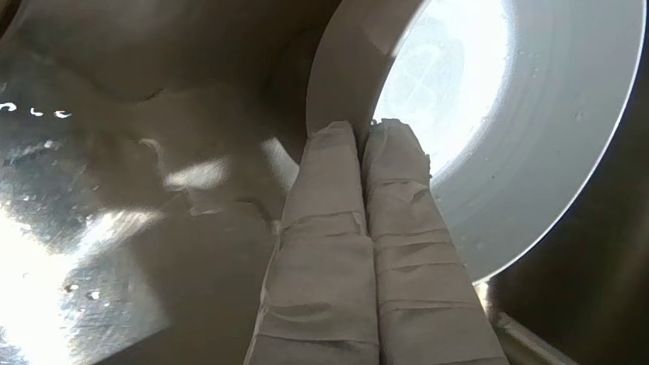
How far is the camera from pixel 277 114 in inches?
7.61

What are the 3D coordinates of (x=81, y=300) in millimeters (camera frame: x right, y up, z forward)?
(-82, -40, 167)

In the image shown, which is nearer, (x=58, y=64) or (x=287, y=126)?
(x=58, y=64)

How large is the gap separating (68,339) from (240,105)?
0.331ft

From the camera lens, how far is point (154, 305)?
0.599ft

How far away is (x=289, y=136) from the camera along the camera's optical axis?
7.82 inches

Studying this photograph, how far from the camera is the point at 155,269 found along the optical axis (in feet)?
0.587

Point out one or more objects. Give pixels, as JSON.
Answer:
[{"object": "bowl", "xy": [531, 92]}]

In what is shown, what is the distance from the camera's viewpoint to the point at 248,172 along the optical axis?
19.2 cm

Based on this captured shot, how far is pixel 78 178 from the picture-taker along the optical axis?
15.6 cm

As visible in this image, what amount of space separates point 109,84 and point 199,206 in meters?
0.053

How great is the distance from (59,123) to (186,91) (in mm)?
42

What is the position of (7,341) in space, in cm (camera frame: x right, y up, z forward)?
(-10.2, -5.1, 15.7)

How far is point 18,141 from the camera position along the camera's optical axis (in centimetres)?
14.3

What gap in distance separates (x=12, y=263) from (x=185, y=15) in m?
0.094

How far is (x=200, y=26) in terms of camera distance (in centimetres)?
16.0
